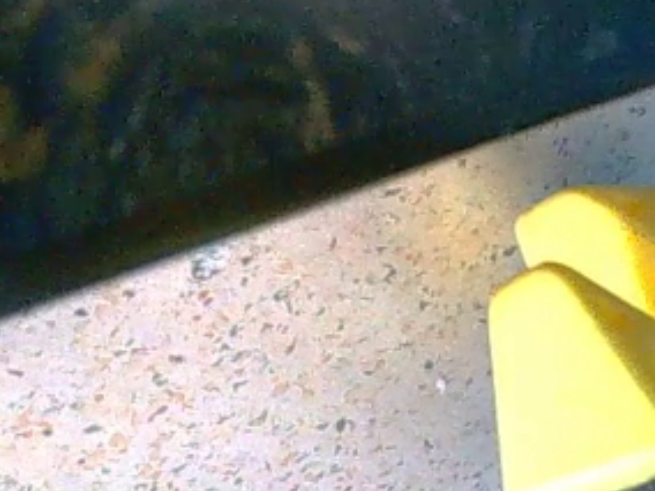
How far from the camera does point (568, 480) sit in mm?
142

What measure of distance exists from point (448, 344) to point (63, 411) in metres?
0.098

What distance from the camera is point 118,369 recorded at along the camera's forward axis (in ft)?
0.549

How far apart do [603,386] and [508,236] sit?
75 millimetres

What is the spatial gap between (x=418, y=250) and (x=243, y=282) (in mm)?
44

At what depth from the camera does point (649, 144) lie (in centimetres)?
22.2

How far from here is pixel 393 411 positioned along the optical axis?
22.8cm

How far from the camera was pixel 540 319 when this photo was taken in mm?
149

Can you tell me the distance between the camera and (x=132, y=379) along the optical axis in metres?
0.171

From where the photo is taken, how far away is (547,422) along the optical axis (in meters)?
0.145

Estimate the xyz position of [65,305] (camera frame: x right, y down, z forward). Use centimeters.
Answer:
(-4.4, 1.0, 15.2)

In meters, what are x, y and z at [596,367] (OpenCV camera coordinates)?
(0.042, 0.019, 0.141)

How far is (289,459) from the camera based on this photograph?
0.216 metres

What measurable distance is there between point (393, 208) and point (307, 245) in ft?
0.066

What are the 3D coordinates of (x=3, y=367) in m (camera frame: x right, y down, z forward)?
(-0.055, 0.021, 0.152)

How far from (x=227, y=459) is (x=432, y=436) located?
0.068m

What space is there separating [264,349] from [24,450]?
5.0cm

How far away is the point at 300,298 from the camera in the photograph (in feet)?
0.603
